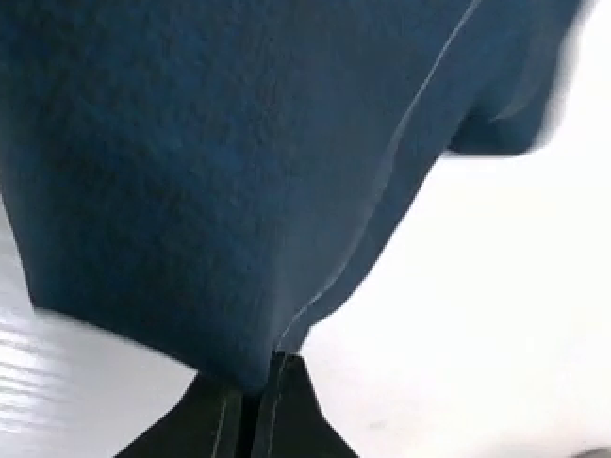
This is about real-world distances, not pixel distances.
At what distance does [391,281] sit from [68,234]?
0.193m

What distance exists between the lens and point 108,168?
0.345ft

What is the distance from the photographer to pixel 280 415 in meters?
0.103

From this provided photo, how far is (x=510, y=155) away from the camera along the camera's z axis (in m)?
0.297

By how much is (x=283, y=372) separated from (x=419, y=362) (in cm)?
20.4

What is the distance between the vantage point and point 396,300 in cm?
29.4

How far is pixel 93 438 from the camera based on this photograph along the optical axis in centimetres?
22.5

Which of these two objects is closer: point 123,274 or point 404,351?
point 123,274

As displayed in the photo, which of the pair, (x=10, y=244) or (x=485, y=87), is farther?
(x=485, y=87)

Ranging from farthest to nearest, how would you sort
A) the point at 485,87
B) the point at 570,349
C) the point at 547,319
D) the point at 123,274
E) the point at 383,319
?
the point at 570,349 > the point at 547,319 > the point at 383,319 > the point at 485,87 > the point at 123,274

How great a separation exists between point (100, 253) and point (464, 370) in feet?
0.873

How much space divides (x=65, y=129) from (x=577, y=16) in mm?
240

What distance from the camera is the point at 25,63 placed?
3.91 inches

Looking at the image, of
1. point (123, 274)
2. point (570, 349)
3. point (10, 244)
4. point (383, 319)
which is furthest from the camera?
point (570, 349)

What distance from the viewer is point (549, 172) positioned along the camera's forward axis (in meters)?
0.324

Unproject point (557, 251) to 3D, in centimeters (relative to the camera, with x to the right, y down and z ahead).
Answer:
(11.9, 1.1, 35.5)

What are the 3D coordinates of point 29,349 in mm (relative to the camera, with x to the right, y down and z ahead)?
(-76, 33, 200)

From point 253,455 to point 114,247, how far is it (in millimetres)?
39

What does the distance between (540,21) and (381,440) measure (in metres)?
0.183

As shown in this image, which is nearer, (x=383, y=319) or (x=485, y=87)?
(x=485, y=87)

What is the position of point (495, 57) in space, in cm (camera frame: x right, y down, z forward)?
(6.0, -5.4, 24.2)

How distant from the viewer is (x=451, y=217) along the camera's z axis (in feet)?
0.966

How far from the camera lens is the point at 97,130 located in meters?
0.103
